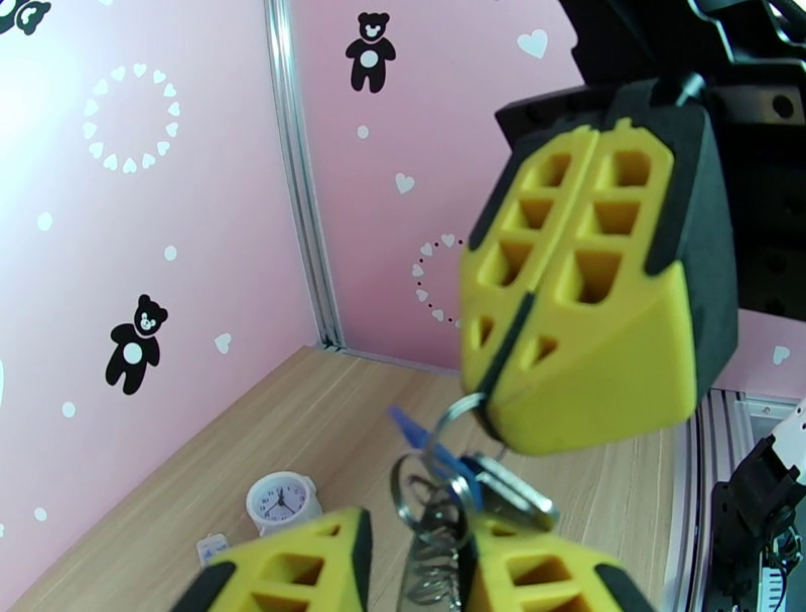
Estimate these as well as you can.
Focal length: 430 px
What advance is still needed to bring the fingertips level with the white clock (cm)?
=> 23.9 cm
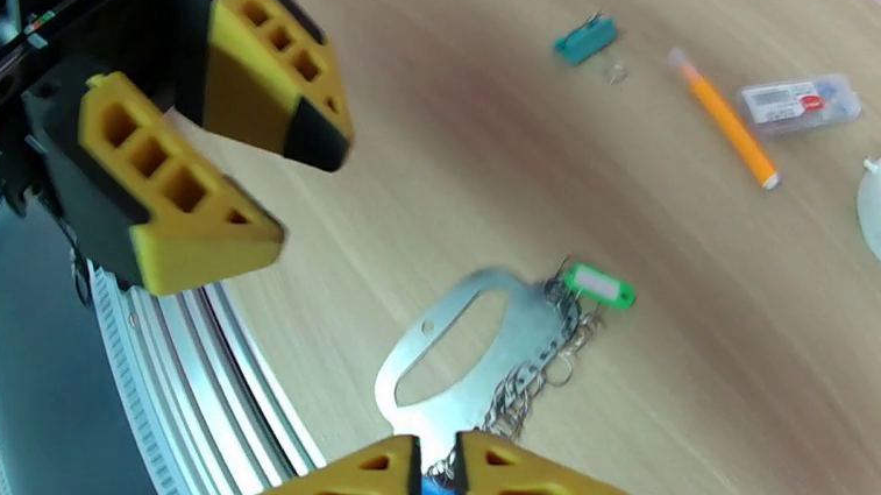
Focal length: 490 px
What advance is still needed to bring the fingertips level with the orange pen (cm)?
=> 26.5 cm
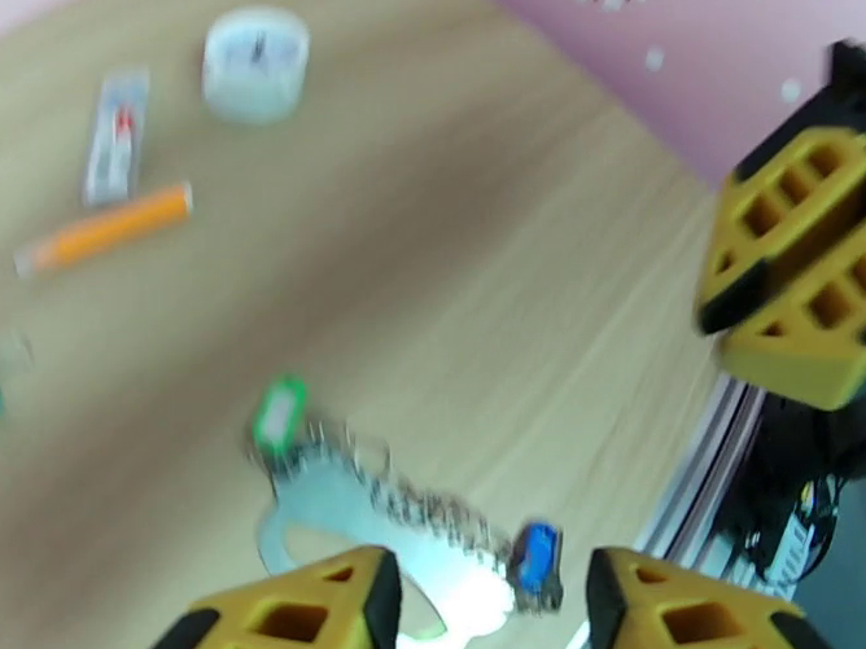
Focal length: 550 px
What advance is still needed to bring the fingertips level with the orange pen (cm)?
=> 20.9 cm
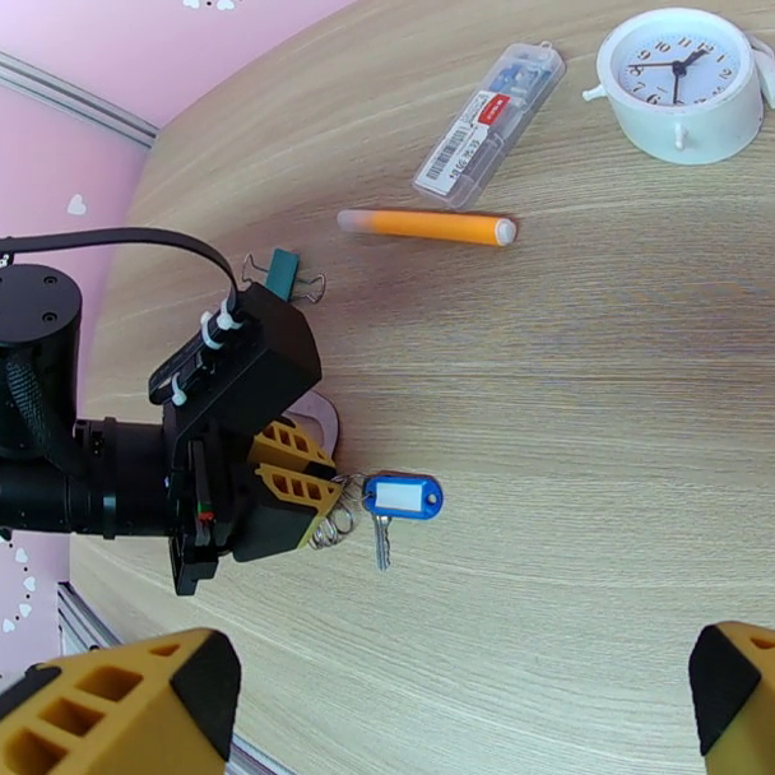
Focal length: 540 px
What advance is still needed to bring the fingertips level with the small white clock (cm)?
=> 20.4 cm
